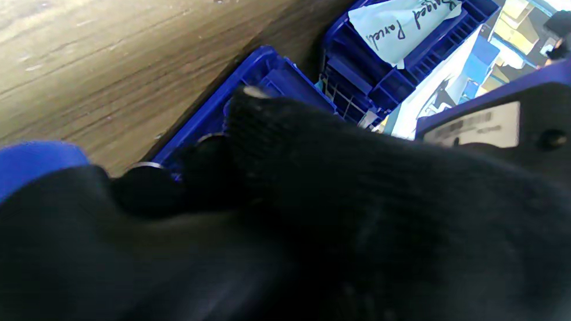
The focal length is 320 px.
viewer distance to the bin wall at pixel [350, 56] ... 41.7 cm
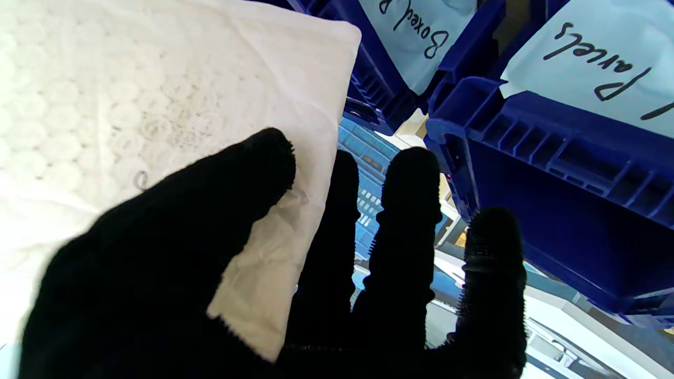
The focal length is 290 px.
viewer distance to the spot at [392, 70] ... 25.8 cm
